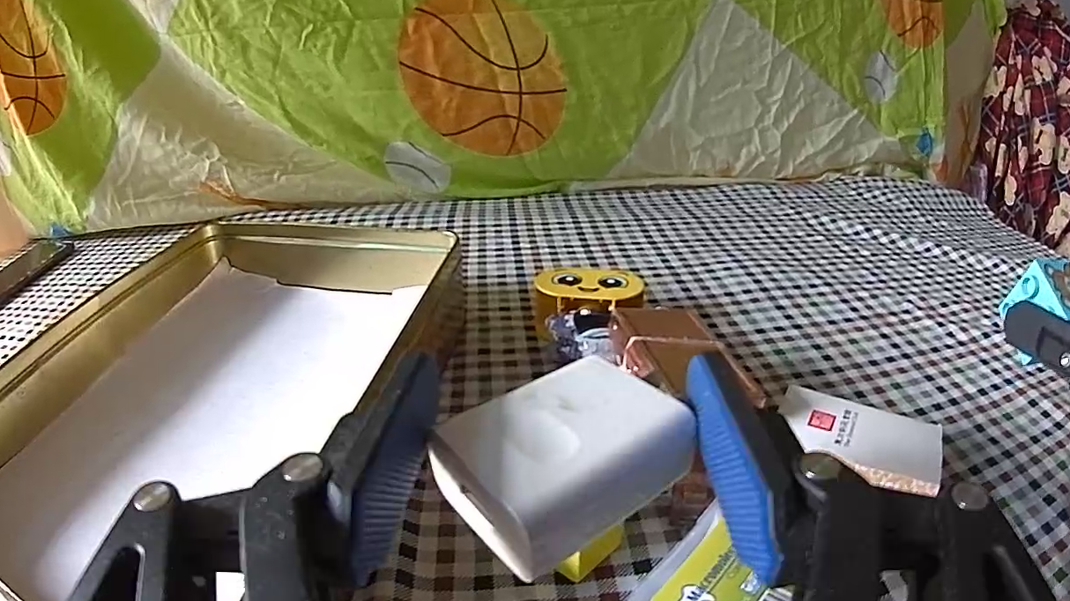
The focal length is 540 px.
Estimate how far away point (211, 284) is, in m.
0.319
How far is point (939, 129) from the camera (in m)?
0.591
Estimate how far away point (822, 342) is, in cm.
29.2
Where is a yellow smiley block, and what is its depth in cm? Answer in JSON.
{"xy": [564, 288], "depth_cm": 29.8}
